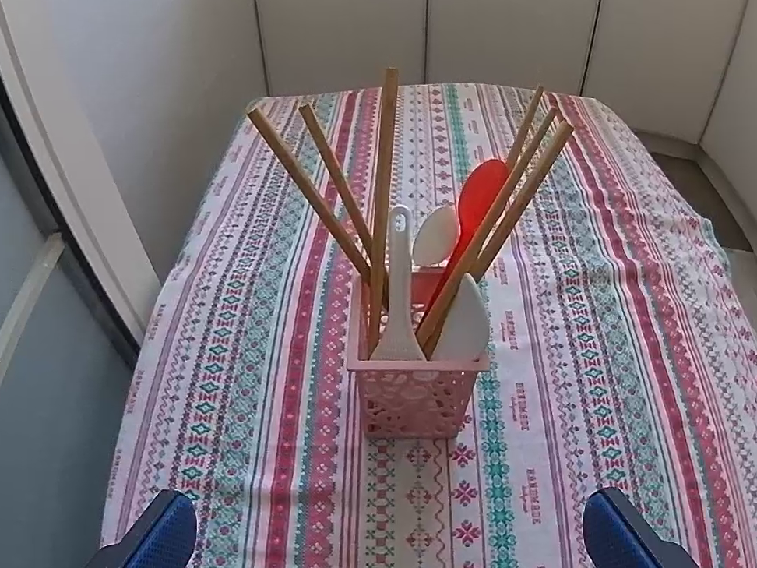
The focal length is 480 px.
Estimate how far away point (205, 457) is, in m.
0.327
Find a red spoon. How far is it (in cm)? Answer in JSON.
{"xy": [481, 187], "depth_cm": 25.9}
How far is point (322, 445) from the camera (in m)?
0.337
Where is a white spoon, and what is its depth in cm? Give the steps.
Position in the image: (438, 232)
Endpoints: (421, 267), (453, 207)
Apparent span = sqrt((453 - 421)^2 + (267 - 207)^2) = 68 px
Real span: about 4.0 cm
Depth = focal length * real span / apparent span = 480 * 4.0 / 68 = 28.2 cm
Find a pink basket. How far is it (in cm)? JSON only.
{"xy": [408, 398], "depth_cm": 29.2}
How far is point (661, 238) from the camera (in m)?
0.476
